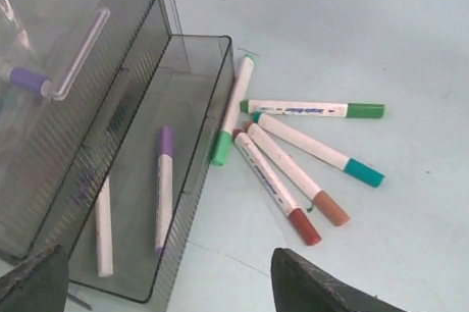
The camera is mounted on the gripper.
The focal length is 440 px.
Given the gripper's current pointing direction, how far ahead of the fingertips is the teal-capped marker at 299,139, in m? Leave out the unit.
0.202
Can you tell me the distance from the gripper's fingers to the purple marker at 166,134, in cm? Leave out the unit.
25.9
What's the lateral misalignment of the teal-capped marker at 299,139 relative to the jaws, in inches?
4.4 to the right
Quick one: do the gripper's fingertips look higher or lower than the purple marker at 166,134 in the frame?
lower
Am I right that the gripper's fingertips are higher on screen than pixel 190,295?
yes
